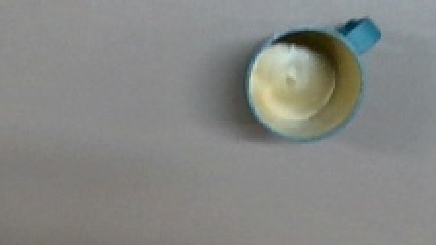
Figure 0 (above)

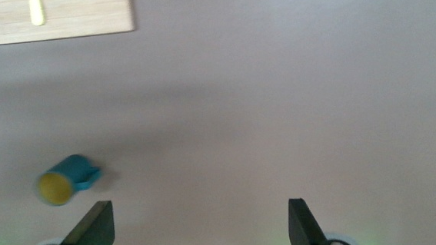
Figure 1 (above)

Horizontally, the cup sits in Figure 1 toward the left.
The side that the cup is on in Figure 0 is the right.
